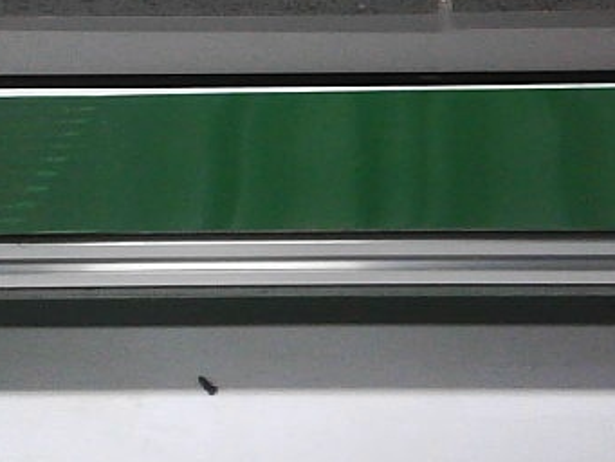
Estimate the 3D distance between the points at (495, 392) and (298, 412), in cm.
8.0
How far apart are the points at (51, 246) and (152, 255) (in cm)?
3.9
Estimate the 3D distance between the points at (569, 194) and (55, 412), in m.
0.224
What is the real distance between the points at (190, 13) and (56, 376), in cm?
36.4
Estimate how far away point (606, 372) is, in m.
0.368
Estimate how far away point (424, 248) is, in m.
0.346
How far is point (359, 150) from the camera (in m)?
0.407
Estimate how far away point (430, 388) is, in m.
0.360
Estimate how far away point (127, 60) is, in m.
0.693
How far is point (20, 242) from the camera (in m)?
0.344
